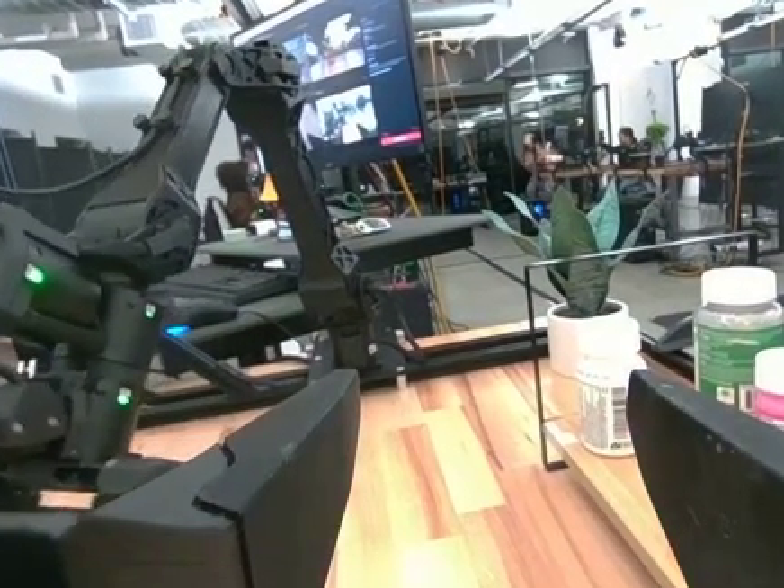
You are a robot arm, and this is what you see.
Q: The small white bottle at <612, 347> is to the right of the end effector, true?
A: Yes
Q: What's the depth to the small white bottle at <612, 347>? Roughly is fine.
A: 0.41 meters
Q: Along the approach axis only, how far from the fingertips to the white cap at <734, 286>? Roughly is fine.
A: 0.30 meters
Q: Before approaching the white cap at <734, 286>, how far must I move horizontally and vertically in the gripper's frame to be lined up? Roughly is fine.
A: Right 0.20 meters, then down 0.09 meters
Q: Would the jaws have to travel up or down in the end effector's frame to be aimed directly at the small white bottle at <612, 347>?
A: Down
